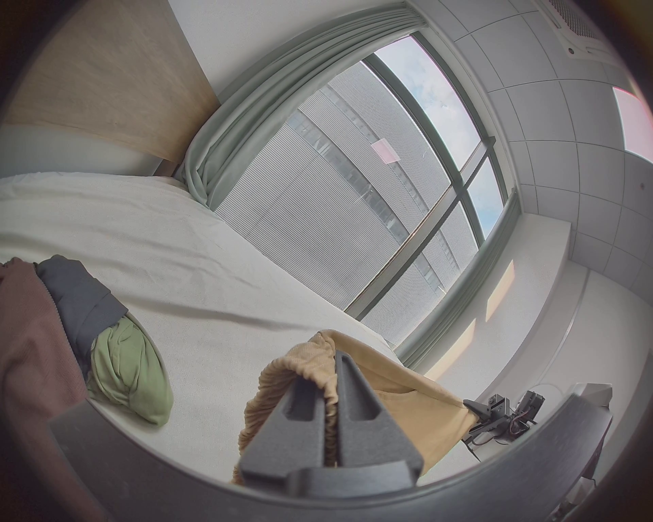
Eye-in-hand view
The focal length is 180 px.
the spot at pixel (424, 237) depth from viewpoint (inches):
53
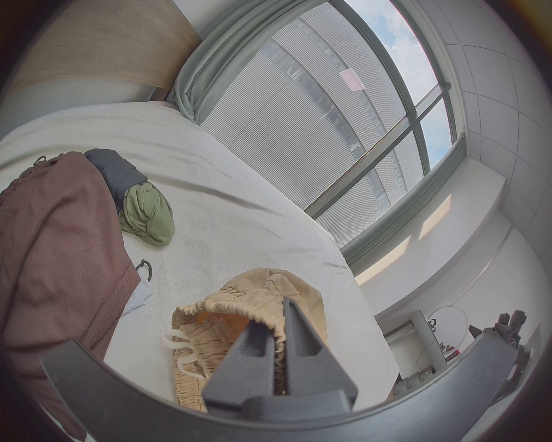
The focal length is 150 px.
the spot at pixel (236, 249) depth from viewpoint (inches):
15
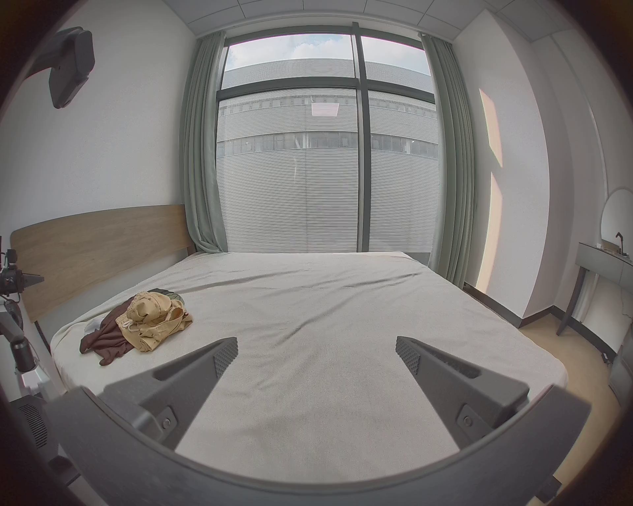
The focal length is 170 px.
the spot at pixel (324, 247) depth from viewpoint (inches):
64
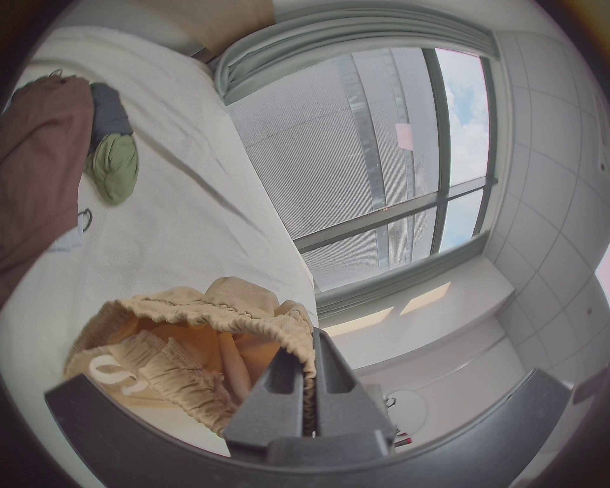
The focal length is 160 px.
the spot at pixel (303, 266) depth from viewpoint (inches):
59
